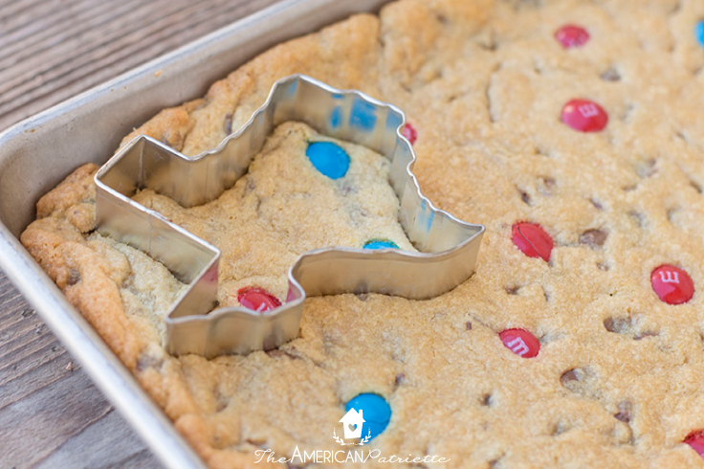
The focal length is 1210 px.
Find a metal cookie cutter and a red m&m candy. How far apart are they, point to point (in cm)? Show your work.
Metal cookie cutter: pixel (310, 267), depth ≈ 32.3 cm
Red m&m candy: pixel (671, 284), depth ≈ 34.9 cm
Gap across the image ≈ 10.4 cm
Depth gap = 34.9 - 32.3 = 2.6 cm
Total distance = sqrt(gap across the image^2 + depth gap^2) = sqrt(10.4^2 + 2.6^2) = 10.7 cm
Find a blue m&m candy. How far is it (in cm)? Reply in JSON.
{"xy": [371, 413], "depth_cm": 31.1}
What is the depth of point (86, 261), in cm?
32.4
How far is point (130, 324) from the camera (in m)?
0.312
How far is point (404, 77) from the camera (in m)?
0.390
